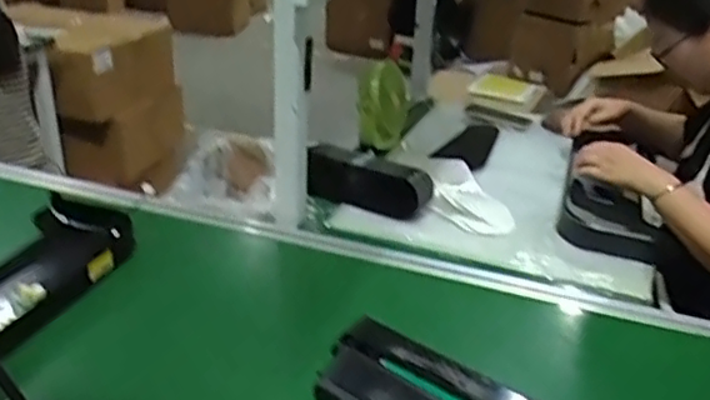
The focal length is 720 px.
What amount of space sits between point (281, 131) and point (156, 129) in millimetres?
1471

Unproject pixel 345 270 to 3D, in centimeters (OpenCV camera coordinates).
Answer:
(-1.4, 10.7, 109.6)

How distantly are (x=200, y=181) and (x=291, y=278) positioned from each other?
3.491 feet

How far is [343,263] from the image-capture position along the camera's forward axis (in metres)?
1.09

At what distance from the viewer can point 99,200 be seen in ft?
3.70

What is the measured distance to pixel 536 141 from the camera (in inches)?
59.87

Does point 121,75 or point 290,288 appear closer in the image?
point 290,288

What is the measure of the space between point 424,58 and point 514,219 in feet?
2.19

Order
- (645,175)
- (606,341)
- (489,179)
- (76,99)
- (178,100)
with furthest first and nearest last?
(178,100) → (76,99) → (489,179) → (645,175) → (606,341)

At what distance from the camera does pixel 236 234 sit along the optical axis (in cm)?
108.4

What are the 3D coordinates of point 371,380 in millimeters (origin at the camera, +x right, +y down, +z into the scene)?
(18, 196, 782)

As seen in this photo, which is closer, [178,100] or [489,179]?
[489,179]

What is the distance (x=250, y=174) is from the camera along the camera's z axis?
2.34 m

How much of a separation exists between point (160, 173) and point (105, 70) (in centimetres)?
45.0

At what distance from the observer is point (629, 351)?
3.337 ft

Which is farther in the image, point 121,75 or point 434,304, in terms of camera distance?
point 121,75

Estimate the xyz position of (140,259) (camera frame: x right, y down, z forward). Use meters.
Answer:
(-0.306, 0.085, 1.030)

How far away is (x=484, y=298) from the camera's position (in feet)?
3.45

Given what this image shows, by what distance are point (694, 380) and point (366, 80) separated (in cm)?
79.0

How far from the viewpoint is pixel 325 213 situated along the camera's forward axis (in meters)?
1.20

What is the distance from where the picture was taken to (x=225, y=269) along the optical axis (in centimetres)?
106.2

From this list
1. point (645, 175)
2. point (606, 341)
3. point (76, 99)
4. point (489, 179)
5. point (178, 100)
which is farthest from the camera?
point (178, 100)

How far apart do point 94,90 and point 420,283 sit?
156.4 cm
